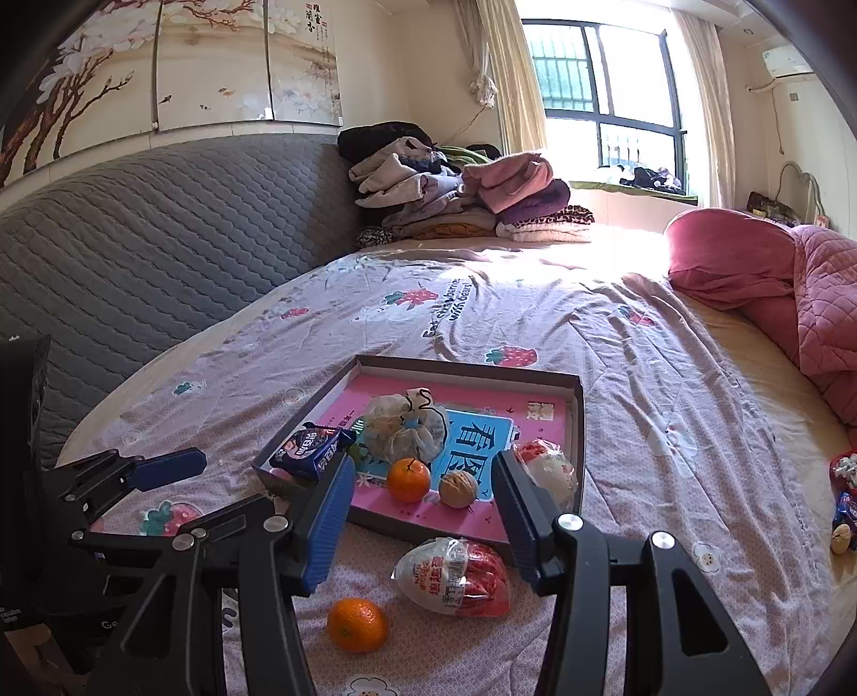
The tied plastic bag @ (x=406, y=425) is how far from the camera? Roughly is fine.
Around 32 cm.
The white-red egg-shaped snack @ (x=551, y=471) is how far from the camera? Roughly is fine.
Around 22 cm.
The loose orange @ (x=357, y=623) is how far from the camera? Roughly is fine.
Around 16 cm.
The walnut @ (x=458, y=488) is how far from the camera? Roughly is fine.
Around 25 cm.
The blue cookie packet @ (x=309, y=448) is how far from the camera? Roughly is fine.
Around 28 cm.
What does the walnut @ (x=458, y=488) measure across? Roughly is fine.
Around 3 cm.
